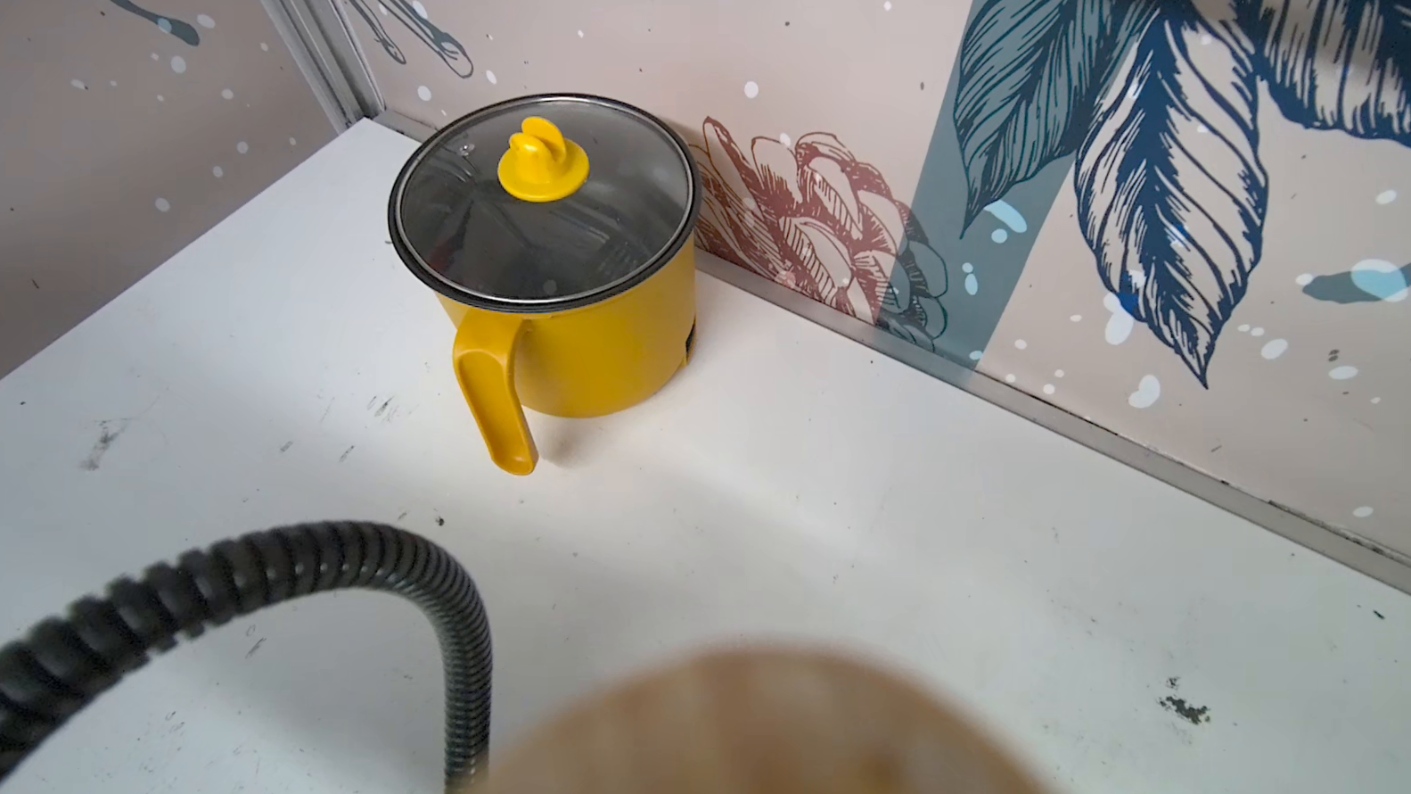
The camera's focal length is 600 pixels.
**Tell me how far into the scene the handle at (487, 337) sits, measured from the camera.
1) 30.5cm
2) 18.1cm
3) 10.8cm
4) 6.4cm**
1

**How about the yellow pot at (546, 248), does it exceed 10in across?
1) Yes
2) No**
2

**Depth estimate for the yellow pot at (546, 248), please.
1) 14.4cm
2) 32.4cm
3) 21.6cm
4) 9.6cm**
2

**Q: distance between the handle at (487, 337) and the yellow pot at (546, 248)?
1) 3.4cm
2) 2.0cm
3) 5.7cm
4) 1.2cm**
3

